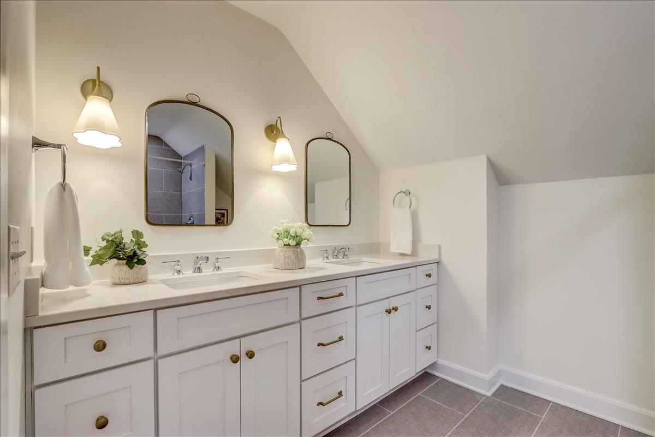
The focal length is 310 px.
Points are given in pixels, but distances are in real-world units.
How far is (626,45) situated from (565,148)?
61 centimetres

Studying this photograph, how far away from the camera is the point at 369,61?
81.7 inches

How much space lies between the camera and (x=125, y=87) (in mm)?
1549

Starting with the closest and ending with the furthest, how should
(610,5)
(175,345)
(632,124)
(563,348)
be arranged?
1. (175,345)
2. (610,5)
3. (632,124)
4. (563,348)

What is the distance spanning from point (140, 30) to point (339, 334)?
6.24 ft

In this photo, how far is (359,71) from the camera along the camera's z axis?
2.18 meters

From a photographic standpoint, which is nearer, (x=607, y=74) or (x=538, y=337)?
(x=607, y=74)

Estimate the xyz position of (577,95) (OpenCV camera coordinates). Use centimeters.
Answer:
(134, -66, 166)

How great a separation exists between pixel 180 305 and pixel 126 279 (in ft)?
1.35

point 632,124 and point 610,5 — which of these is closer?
point 610,5

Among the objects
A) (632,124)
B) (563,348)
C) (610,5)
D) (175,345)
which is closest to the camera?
(175,345)

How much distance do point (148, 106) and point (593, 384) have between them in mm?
3107

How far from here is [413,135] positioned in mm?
2375

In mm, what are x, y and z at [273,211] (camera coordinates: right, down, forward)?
(-369, -51, 2127)

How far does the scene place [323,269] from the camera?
1.84 meters

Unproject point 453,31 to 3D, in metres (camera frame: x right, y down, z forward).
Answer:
(0.69, -1.02, 1.69)

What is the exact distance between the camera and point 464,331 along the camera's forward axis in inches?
89.1

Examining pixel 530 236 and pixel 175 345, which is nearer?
pixel 175 345

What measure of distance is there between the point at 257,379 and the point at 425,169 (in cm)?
195

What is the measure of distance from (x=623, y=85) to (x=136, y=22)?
248 cm

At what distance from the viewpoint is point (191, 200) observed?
1.75 m

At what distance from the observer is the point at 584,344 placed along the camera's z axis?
2.00 meters

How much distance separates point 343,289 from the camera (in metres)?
1.70
